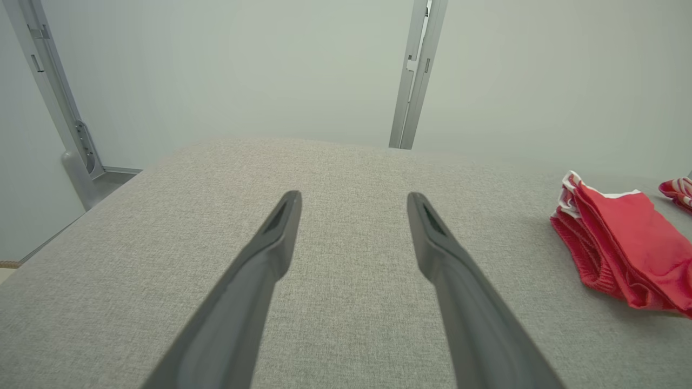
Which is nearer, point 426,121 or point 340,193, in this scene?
point 340,193

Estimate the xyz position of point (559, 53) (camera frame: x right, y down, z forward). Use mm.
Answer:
(546, -337, 651)

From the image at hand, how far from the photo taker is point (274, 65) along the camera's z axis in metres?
0.707

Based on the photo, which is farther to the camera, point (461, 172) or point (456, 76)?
point (456, 76)

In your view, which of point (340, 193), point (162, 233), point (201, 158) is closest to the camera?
point (162, 233)

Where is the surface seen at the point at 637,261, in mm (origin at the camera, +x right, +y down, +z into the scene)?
(248, 65, 210)

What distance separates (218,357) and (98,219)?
338 mm

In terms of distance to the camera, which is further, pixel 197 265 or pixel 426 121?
pixel 426 121

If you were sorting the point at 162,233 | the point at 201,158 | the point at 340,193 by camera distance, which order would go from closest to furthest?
the point at 162,233 < the point at 340,193 < the point at 201,158

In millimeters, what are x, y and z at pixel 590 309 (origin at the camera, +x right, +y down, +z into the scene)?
(213, 109, 219)

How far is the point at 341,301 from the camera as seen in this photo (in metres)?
0.211

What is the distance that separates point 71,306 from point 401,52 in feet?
2.431

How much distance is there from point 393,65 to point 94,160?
102.8 centimetres

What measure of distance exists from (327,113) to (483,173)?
0.484 m

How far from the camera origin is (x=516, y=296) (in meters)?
0.225

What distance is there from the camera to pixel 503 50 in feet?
2.154

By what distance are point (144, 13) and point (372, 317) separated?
2.921 feet

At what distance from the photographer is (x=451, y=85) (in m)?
0.709

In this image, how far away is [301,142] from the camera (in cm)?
47.7

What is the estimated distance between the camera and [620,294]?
21.6 centimetres

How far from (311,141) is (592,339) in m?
0.438

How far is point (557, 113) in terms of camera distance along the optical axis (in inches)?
28.70

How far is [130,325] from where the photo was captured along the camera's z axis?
0.601ft
